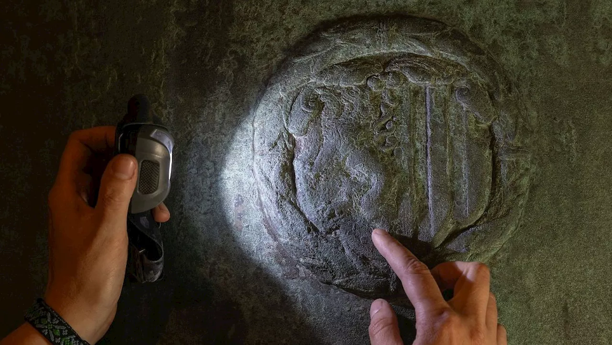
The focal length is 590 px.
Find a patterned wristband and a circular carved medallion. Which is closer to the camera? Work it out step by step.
Patterned wristband: at (52, 325), depth ≈ 49.1 cm
Circular carved medallion: at (390, 149), depth ≈ 54.4 cm
Comparison: 49.1 < 54.4
Answer: patterned wristband
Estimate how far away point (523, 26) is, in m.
0.57
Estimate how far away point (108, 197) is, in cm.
47.0
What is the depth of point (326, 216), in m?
0.55
